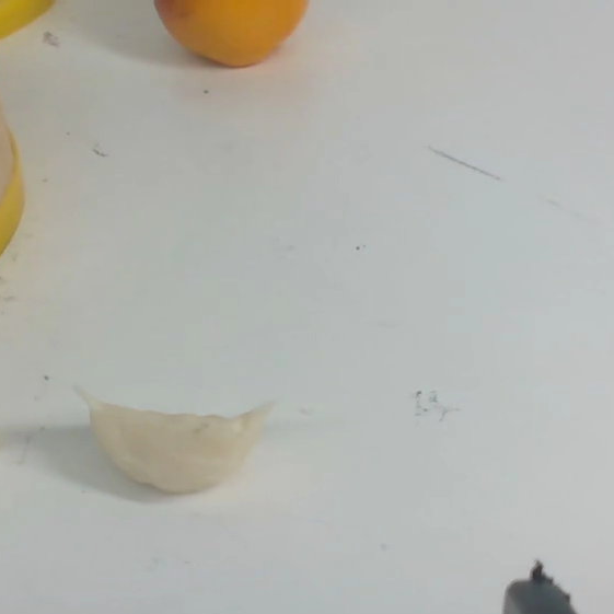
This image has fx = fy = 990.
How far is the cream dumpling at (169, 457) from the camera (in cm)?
29.2
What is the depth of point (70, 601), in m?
0.271
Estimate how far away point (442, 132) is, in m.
0.447
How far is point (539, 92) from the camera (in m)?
0.469
